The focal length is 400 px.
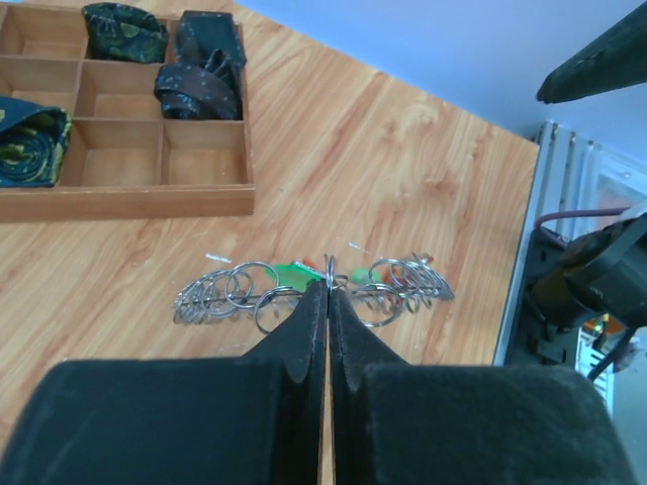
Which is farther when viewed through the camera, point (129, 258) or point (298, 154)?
point (298, 154)

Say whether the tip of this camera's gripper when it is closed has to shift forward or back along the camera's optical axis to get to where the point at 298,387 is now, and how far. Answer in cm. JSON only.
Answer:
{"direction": "back", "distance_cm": 10.6}

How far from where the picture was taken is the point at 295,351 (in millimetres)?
85

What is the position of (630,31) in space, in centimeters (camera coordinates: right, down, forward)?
(9.3, -6.7, 12.1)

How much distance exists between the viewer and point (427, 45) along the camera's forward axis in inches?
22.71

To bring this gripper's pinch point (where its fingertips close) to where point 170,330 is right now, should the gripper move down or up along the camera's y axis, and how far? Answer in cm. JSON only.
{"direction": "down", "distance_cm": 5.8}

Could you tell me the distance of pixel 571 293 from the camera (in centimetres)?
37.5

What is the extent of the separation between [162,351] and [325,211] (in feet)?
0.71

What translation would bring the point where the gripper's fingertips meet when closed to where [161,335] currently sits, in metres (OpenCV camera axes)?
(-0.150, 0.062, 0.201)

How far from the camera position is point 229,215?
41.8 centimetres

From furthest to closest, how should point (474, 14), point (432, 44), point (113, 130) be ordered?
point (432, 44), point (474, 14), point (113, 130)

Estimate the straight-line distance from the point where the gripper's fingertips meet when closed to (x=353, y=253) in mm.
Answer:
279

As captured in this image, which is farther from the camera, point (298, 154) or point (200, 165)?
point (298, 154)

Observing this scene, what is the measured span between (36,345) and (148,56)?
1.019 feet

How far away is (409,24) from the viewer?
0.56m

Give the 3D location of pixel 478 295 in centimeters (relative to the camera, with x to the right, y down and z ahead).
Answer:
(16.3, 5.4, 43.2)

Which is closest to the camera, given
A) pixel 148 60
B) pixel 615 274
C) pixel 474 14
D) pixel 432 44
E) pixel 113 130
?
pixel 615 274

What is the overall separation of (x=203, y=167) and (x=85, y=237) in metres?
0.14

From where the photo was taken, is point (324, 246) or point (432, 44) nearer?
point (324, 246)

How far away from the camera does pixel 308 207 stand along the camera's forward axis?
17.46 inches

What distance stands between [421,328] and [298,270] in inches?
5.42

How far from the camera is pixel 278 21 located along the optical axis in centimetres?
64.0

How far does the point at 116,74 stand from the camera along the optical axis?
43.4 centimetres

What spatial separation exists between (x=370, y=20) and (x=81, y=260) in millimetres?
505

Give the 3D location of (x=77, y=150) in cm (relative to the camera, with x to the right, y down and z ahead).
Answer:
(-25.3, -9.6, 39.1)

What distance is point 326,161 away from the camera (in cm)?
48.0

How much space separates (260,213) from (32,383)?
0.25 meters
